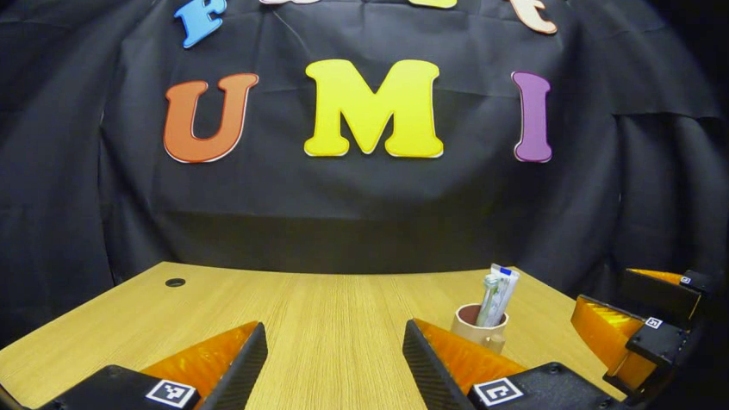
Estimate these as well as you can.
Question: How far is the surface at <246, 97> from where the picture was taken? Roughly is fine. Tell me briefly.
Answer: From the lens, the surface at <246, 97> is about 57 centimetres away.

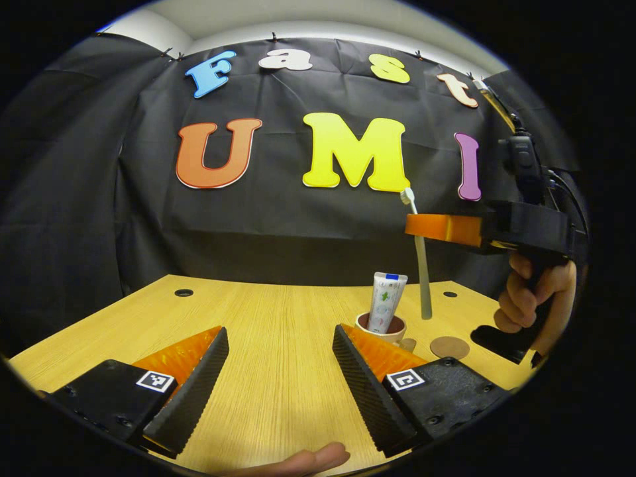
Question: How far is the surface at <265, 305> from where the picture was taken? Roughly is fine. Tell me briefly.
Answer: From the lens, the surface at <265, 305> is about 45 centimetres away.

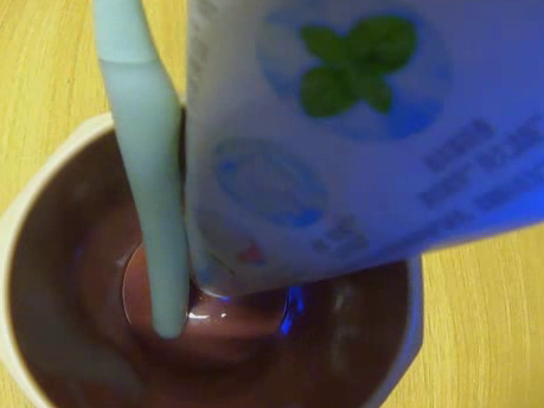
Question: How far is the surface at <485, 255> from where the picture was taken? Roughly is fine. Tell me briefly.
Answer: From the lens, the surface at <485, 255> is about 35 centimetres away.

